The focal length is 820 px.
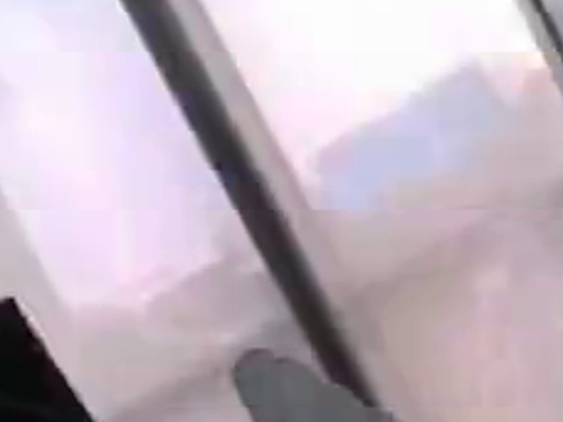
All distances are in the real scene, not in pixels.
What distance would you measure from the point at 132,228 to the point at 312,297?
1.494ft

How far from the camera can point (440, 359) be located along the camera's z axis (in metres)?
1.768

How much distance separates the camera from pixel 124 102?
189.4 centimetres

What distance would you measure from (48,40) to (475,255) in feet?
3.517

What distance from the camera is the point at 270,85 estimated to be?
5.907 feet

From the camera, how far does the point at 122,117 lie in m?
1.899

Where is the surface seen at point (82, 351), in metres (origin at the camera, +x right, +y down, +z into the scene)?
(-0.486, 0.348, 1.991)

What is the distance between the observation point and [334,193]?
1789 millimetres

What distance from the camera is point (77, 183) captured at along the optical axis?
6.377 ft

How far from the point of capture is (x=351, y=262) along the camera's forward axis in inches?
70.68

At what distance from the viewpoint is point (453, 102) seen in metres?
1.687

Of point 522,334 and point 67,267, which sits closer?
point 522,334

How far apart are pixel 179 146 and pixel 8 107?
1.400ft

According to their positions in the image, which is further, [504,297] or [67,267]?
[67,267]

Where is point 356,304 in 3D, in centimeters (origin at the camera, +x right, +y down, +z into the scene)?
(17.0, 21.2, 180.5)

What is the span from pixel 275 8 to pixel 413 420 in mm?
950

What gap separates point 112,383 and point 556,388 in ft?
3.441

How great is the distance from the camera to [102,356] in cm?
198.1

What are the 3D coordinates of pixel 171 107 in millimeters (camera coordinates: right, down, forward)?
(-242, -225, 1866)

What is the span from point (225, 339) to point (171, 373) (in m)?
0.168
